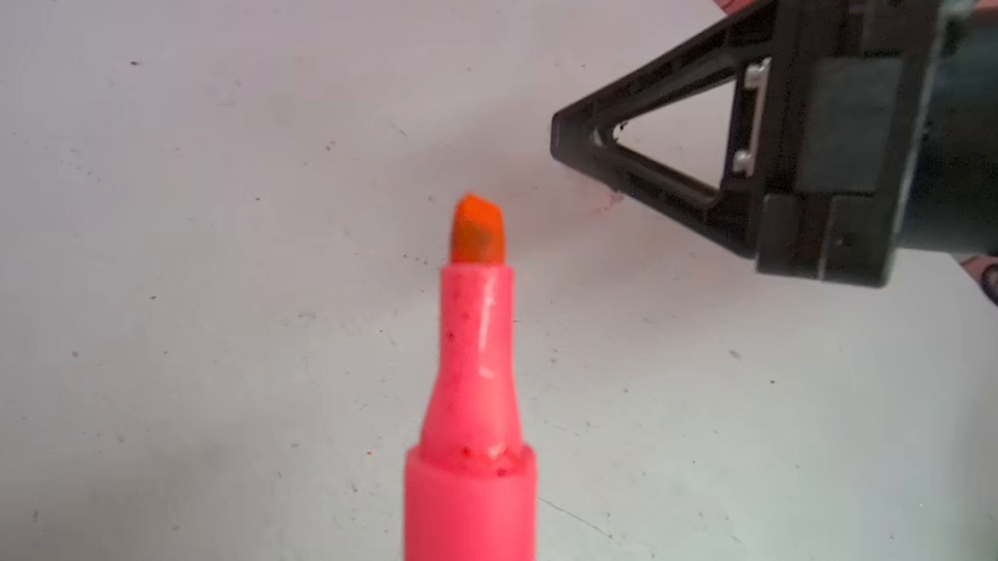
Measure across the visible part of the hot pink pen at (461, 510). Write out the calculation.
Physical size: about 1.3 cm
Edges: (405, 510), (536, 511)
Size in pixels = sqrt((536 - 405)^2 + (511 - 510)^2) = 131 px
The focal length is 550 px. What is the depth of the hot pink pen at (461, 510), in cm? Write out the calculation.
Distance from the camera = focal length * physical size / size in pixels = 550 * 1.3 / 131 = 5.5 cm
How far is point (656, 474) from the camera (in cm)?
28.7
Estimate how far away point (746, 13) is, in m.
0.15
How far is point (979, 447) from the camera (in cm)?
38.6
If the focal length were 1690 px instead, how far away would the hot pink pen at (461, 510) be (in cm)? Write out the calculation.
Distance from the camera = focal length * physical size / size in pixels = 1690 * 1.3 / 131 = 16.8 cm
